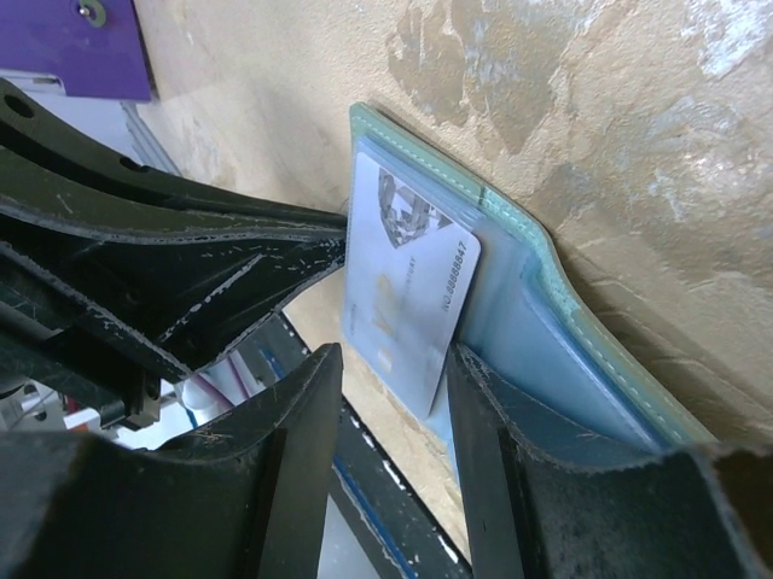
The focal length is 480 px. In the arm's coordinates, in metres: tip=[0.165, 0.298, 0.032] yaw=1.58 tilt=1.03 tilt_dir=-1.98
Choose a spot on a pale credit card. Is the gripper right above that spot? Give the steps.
Pale credit card: pixel (412, 259)
Where the gripper would land: (422, 341)
Gap right in the picture ≈ -0.004 m
Gap up in the picture ≈ 0.028 m
Picture right, in the arm's axes = (cos(yaw), sin(yaw)) = (cos(1.58), sin(1.58)) = (-0.009, 1.000)
Picture up, in the arm's axes = (-sin(yaw), cos(yaw)) = (-1.000, -0.009)
Move = gap right × picture right + gap up × picture up = -0.004 × (-0.009, 1.000) + 0.028 × (-1.000, -0.009) = (-0.028, -0.004) m
New position = tip + move = (0.165, 0.298) + (-0.028, -0.004) = (0.137, 0.294) m
Length of the move = √((-0.028)² + (-0.004)²) = 0.028 m
Lined up (within 0.02 m)? 0.028 ≥ 0.02, so no
